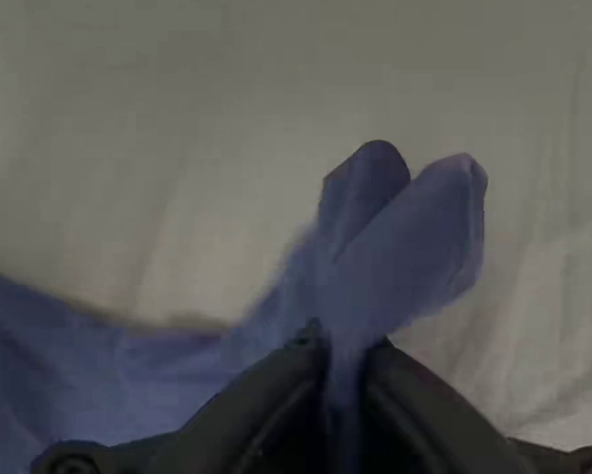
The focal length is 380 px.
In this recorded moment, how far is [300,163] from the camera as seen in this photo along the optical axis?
0.25m

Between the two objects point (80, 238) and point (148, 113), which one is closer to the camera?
point (80, 238)

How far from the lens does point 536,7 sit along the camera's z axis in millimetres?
329

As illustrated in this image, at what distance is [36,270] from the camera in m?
0.22

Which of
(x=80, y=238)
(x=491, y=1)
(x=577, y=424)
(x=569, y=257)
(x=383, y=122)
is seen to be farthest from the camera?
(x=491, y=1)

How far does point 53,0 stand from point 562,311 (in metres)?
0.64

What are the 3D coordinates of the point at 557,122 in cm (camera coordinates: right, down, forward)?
(21.7, -8.7, 25.0)

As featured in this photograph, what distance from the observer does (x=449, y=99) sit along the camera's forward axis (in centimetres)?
26.6

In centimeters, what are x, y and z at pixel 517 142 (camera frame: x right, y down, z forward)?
(16.7, -6.6, 24.4)

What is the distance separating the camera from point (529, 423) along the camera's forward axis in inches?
6.76

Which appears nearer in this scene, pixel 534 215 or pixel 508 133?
pixel 534 215

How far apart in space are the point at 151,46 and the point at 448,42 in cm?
28.6

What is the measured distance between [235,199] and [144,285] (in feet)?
0.26

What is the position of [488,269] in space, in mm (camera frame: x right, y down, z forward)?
(115, 24, 209)

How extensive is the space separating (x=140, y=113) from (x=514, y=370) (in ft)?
1.04

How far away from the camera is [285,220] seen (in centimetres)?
23.2

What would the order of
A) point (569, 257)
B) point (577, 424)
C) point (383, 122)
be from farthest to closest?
point (383, 122), point (569, 257), point (577, 424)

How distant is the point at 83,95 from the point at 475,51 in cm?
36.5

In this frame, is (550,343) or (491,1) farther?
(491,1)

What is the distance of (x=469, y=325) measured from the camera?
7.81 inches

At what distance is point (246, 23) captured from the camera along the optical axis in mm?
320

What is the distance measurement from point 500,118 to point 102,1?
18.17 inches

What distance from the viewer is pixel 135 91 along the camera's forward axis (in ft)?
0.94
